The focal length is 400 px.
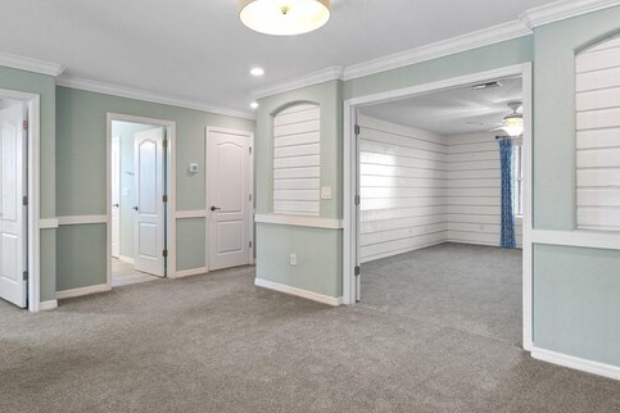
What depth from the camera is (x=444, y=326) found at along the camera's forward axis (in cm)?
369

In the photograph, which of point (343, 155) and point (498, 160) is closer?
point (343, 155)

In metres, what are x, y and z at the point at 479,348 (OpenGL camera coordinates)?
(1.30, -1.09, -3.19)

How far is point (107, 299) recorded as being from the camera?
4.32 metres

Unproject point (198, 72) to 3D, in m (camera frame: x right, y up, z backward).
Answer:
(-1.23, 1.47, -4.23)

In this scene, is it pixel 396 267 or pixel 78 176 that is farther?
pixel 396 267

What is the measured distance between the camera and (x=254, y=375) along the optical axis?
8.61 ft

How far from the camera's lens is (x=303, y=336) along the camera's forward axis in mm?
3332

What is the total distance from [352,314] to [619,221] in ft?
7.35

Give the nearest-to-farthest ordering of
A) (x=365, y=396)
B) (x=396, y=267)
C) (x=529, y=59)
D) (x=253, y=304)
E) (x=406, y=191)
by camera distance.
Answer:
(x=365, y=396)
(x=529, y=59)
(x=253, y=304)
(x=396, y=267)
(x=406, y=191)

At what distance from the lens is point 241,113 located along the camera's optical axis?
247 inches

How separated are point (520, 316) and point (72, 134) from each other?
16.8ft

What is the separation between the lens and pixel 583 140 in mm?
2863

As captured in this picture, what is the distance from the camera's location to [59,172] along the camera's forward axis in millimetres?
4311

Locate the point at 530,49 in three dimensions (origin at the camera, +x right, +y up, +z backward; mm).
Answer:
(1676, 1205, -3111)

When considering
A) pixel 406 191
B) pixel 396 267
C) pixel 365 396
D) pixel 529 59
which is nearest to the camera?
pixel 365 396

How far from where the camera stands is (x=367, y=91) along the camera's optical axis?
13.5 feet

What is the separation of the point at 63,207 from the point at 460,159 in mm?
7954

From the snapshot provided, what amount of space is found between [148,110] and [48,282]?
243 centimetres

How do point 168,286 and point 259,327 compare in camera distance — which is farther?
point 168,286

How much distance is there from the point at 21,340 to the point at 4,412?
119 cm

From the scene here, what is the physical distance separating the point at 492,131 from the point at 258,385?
7905 millimetres

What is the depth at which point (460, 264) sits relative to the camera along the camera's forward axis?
6620 millimetres
